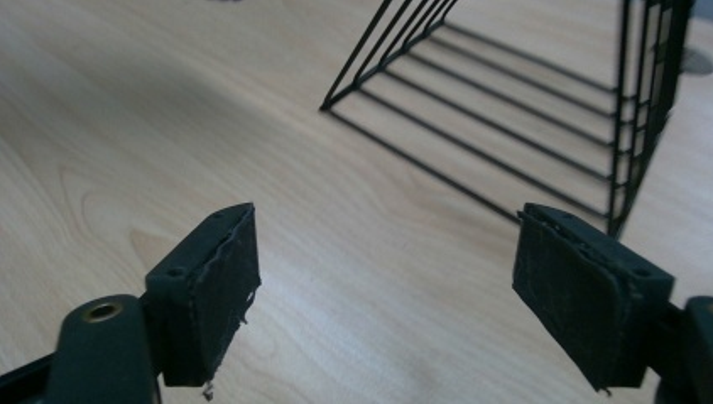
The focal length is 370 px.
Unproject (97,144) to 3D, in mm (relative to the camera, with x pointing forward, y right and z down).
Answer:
(227, -162, -36)

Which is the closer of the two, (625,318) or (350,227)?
(625,318)

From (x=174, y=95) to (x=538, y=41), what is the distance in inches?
11.68

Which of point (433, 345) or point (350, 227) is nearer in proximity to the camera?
point (433, 345)

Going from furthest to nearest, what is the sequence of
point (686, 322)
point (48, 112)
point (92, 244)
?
point (48, 112)
point (92, 244)
point (686, 322)

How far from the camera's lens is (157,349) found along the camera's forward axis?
6.6 centimetres

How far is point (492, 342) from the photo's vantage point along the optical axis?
0.539ft

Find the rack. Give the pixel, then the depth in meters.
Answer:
(539, 92), 0.271 meters

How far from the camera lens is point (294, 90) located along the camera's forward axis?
26.4 centimetres

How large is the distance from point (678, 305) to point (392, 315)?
14.0cm

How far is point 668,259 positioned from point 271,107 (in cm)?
25.0

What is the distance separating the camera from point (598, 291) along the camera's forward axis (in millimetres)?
69

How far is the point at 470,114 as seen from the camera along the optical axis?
0.253 metres

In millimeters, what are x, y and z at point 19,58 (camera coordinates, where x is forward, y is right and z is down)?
(276, -256, -109)

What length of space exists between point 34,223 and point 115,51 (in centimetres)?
16.2

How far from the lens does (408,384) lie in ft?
0.503

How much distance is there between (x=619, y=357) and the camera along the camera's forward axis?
6.6 centimetres

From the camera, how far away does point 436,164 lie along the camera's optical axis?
0.226 meters
